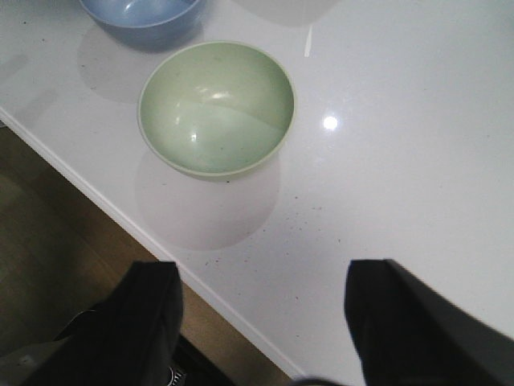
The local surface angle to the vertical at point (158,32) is 16 degrees.
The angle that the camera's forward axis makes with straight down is 21 degrees.
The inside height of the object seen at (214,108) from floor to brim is 5.3 centimetres.
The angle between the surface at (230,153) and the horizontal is 3 degrees.
